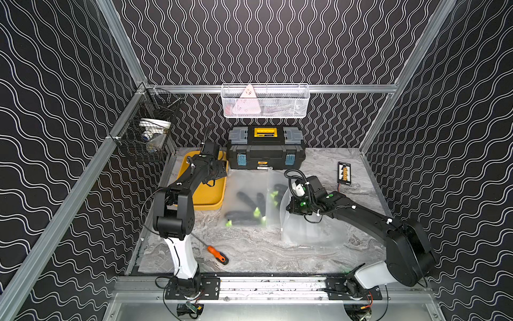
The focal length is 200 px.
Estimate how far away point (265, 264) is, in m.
0.822
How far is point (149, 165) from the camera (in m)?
1.022
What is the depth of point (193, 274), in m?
0.647
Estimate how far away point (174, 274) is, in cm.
64.0
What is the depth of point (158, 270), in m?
0.807
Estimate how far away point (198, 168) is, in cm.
64.7
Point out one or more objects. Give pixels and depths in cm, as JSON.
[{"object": "clear zip-top bag", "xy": [244, 205], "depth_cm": 97.5}, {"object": "aluminium base rail", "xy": [132, 289], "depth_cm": 76.8}, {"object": "white tape roll in basket", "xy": [151, 126], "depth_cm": 80.8}, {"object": "black phone with orange screen", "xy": [343, 168], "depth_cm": 110.9}, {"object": "black wire corner basket", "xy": [145, 128], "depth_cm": 90.3}, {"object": "black yellow toolbox", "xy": [259, 148], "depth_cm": 99.9}]
